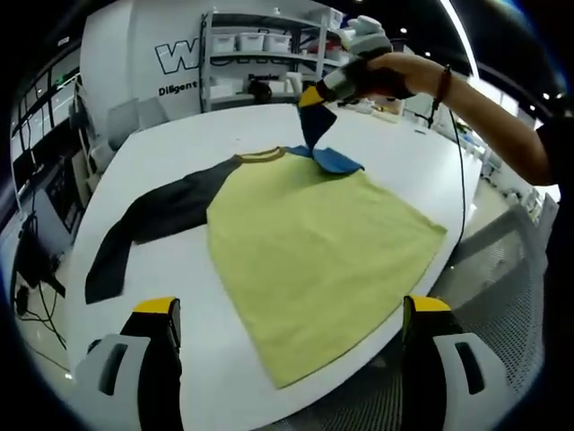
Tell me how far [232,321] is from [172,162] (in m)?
0.434

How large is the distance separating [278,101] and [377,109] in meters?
1.455

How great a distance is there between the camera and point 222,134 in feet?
1.918

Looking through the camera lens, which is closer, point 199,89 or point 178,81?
point 178,81

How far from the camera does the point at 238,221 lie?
275 mm

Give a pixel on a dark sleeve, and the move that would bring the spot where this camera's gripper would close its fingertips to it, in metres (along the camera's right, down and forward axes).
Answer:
(152, 220), offset (-0.222, -0.042, 0.126)

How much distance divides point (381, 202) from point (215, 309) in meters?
0.330

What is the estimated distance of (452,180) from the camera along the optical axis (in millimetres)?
485

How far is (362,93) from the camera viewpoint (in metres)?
0.232

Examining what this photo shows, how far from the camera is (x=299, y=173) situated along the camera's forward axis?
39.1cm

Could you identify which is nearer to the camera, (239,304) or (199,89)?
(239,304)

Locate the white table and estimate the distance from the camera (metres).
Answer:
[179,144], 0.524 metres

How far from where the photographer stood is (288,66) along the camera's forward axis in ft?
7.732

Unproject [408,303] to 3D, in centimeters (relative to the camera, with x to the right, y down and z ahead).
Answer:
(7.0, 5.2, 8.8)

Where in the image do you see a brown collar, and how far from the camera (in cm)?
(262, 155), 44.4 cm

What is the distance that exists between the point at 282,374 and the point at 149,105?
7.366 ft

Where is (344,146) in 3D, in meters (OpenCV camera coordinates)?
(0.168, -0.214, 0.552)

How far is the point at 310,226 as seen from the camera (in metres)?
0.278

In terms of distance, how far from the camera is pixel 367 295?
19.9 centimetres

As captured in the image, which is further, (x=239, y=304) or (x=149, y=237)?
(x=149, y=237)
